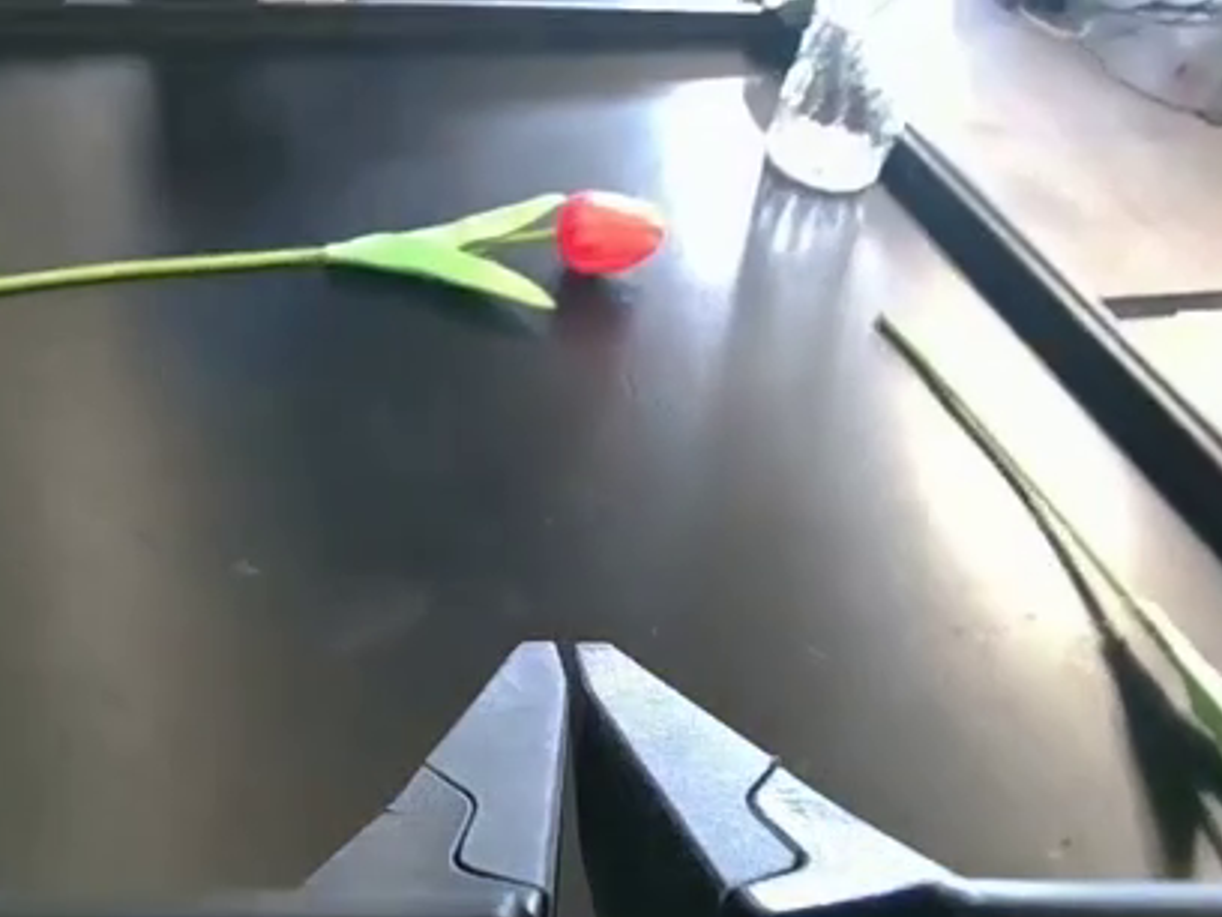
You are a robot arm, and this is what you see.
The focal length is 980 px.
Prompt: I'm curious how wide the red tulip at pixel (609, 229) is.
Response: 0.04 meters.

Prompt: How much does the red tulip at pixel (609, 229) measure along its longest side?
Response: 0.05 meters.

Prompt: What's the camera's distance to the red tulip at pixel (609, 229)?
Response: 0.42 meters.

